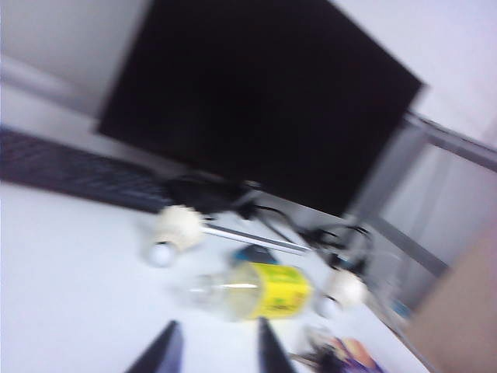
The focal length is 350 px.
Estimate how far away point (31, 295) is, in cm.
29.7
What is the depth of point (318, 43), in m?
0.563
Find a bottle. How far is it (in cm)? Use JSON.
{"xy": [254, 291], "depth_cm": 39.6}
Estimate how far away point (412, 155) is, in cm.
95.1
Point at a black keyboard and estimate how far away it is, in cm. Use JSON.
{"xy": [33, 161], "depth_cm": 44.1}
